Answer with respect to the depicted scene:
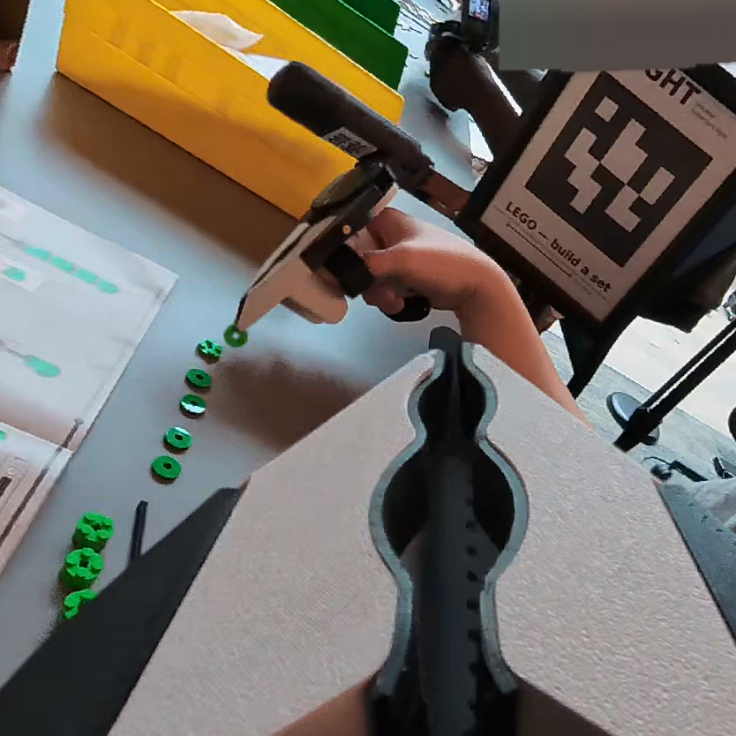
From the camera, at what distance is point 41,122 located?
1.981ft

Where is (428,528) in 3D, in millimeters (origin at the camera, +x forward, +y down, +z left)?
(470, 109, -45)

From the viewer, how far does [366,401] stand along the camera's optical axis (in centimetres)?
11.5

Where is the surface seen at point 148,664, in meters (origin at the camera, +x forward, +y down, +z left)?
(0.074, 0.030, 0.022)

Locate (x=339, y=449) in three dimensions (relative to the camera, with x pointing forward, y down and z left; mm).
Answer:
(104, 12, 3)

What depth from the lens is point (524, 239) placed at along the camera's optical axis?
2.817ft

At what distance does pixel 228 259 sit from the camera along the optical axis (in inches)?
23.74

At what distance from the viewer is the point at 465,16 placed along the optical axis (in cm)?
118.6

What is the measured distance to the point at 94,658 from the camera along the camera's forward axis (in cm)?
7.6

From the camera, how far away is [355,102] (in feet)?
1.697

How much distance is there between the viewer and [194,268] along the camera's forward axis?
570 millimetres

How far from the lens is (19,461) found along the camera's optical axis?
1.177ft
